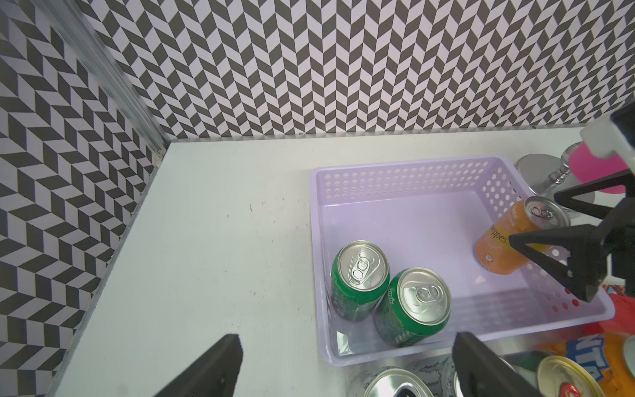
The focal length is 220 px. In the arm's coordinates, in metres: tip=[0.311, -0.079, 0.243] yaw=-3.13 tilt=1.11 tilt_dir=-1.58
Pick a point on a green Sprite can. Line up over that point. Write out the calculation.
Green Sprite can: pixel (413, 309)
Where the gripper would land: (329, 364)
Gap right in the picture ≈ 0.080 m
Gap up in the picture ≈ 0.040 m
Picture right, in the arm's axes = (cos(yaw), sin(yaw)) = (cos(-3.13), sin(-3.13)) = (-1.000, -0.012)
Picture up, in the arm's axes = (-sin(yaw), cos(yaw)) = (0.012, -1.000)
Move = gap right × picture right + gap up × picture up = 0.080 × (-1.000, -0.012) + 0.040 × (0.012, -1.000) = (-0.080, -0.041) m
New position = tip + move = (0.311, -0.079) + (-0.080, -0.041) = (0.231, -0.120) m
Length of the move = √((-0.080)² + (-0.041)²) = 0.090 m
Lined up already (within 0.02 m)? 0.090 ≥ 0.02, so no
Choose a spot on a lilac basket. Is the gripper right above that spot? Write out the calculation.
Lilac basket: pixel (422, 207)
Where the gripper would land: (329, 364)
Gap right in the picture ≈ 0.174 m
Gap up in the picture ≈ 0.237 m
Picture right, in the arm's axes = (cos(yaw), sin(yaw)) = (cos(-3.13), sin(-3.13)) = (-1.000, -0.012)
Picture up, in the arm's axes = (-sin(yaw), cos(yaw)) = (0.012, -1.000)
Move = gap right × picture right + gap up × picture up = 0.174 × (-1.000, -0.012) + 0.237 × (0.012, -1.000) = (-0.171, -0.239) m
New position = tip + move = (0.311, -0.079) + (-0.171, -0.239) = (0.140, -0.318) m
Length of the move = √((-0.171)² + (-0.239)²) = 0.294 m
Lined up (within 0.02 m)? 0.294 ≥ 0.02, so no
